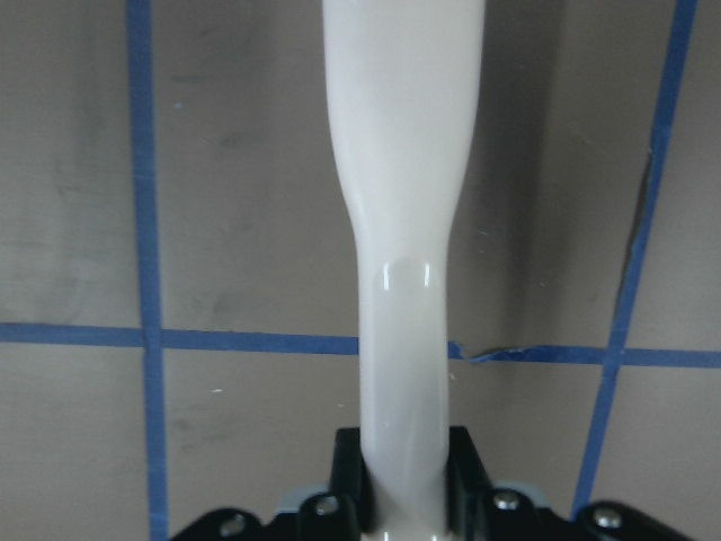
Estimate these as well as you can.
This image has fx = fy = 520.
[request] distance from camera to the spot at (263, 450), in m?
[reply] Around 0.276 metres.
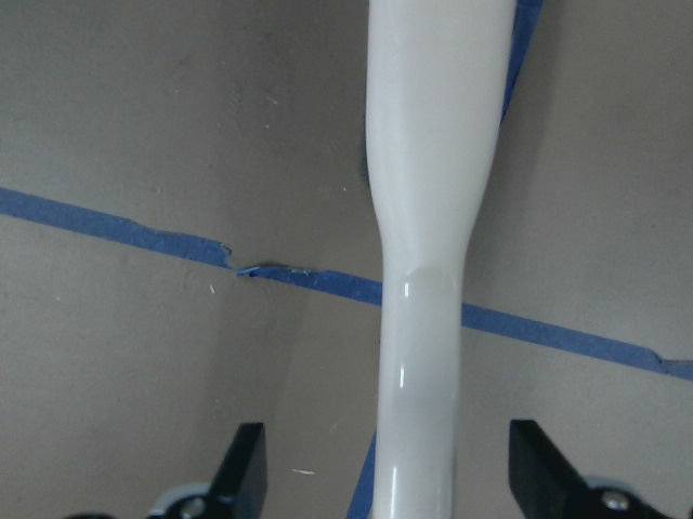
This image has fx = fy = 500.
[request] distance from camera to the spot at (569, 494), in m?
[reply] Around 0.112 metres.
